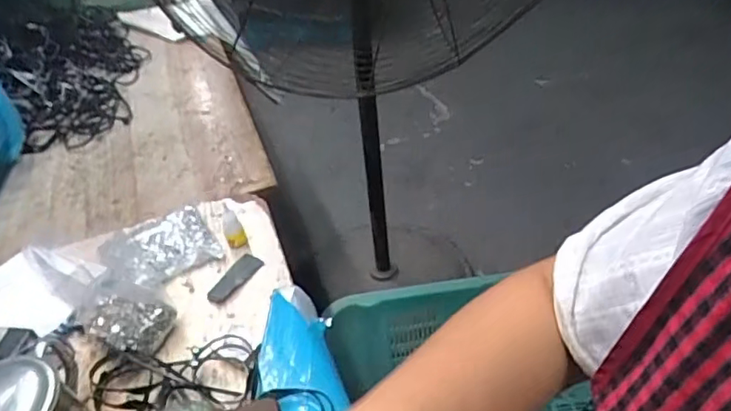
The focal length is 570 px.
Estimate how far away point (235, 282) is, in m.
0.704
